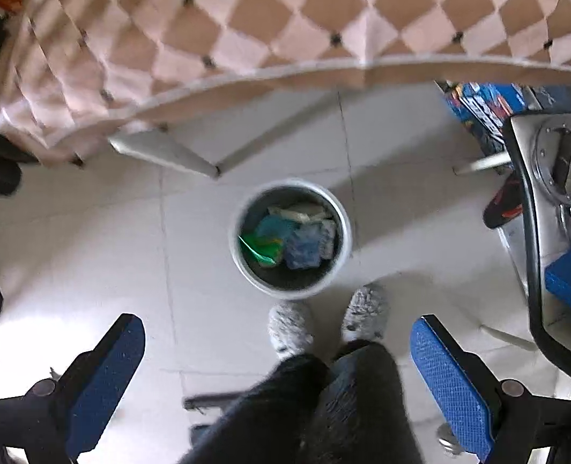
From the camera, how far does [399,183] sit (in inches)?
35.37

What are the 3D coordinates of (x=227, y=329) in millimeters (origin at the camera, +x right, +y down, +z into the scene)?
(-175, 297, 969)

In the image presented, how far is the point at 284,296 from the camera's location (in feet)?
2.213

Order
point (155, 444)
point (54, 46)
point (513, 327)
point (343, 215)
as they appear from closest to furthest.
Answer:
point (54, 46) → point (343, 215) → point (513, 327) → point (155, 444)

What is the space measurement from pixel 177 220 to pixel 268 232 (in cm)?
39.6

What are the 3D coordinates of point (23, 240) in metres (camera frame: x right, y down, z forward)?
(-1.164, 0.046, 1.132)

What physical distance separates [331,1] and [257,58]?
0.089 meters

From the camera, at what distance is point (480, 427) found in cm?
6.3

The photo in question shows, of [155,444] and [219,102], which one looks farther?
[155,444]

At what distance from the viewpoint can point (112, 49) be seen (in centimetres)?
23.6

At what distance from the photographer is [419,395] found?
87.1 centimetres

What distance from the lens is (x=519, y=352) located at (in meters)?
0.820

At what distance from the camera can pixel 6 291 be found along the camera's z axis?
3.785 ft

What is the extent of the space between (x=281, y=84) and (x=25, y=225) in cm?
141.0

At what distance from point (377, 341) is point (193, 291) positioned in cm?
56.5

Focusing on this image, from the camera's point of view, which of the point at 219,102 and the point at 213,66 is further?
the point at 219,102

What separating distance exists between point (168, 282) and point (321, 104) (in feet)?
2.401

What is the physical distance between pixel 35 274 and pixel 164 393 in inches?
30.09

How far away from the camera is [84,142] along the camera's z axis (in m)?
0.368

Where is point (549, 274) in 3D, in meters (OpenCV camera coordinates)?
(0.438, 0.073, 0.416)

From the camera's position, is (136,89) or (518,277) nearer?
(136,89)

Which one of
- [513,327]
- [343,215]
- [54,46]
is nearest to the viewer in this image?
[54,46]

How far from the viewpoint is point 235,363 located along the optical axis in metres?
0.964
